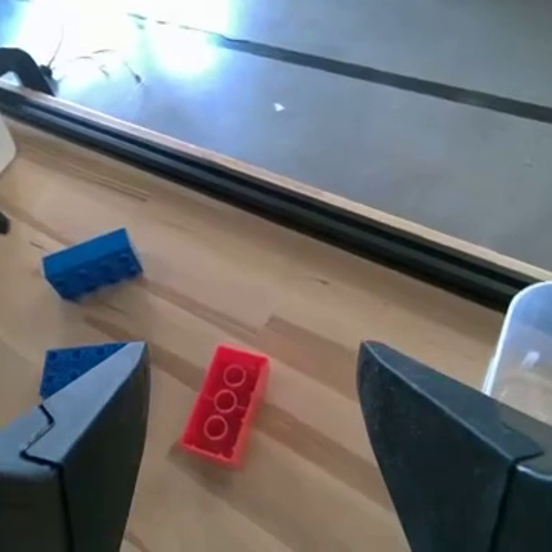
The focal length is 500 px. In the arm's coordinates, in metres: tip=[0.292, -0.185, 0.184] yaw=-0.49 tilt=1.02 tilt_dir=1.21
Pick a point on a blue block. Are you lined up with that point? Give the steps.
Blue block: pixel (91, 266)
Where the gripper would land if it went straight down: (308, 528)
Error right in the image ≈ -0.134 m
Error up in the image ≈ 0.168 m
Image right, in the arm's axes = (cos(yaw), sin(yaw)) = (cos(-0.49), sin(-0.49)) = (0.882, -0.471)
Image up, in the arm's axes = (-sin(yaw), cos(yaw)) = (0.471, 0.882)
Move = error right * image right + error up * image up = -0.134 * (0.882, -0.471) + 0.168 * (0.471, 0.882) = (-0.039, 0.211) m
Target = tip + move = (0.292, -0.185) + (-0.039, 0.211) = (0.253, 0.026) m
Distance to move = sqrt((-0.039)^2 + 0.211^2) = 0.215 m
Lined up (within 0.02 m)? 0.215 >= 0.02, so no
